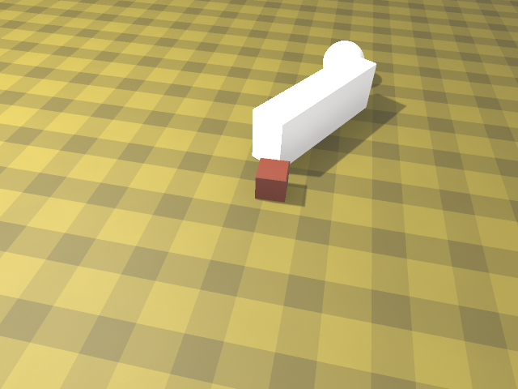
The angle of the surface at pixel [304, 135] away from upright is 0°.
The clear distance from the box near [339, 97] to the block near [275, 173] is 1.1 cm.
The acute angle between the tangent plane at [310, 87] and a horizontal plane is 0°.
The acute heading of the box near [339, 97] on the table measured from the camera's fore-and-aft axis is 41°.
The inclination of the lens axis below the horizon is 45°.
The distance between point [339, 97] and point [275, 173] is 10.2 cm.
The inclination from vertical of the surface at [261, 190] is 0°.
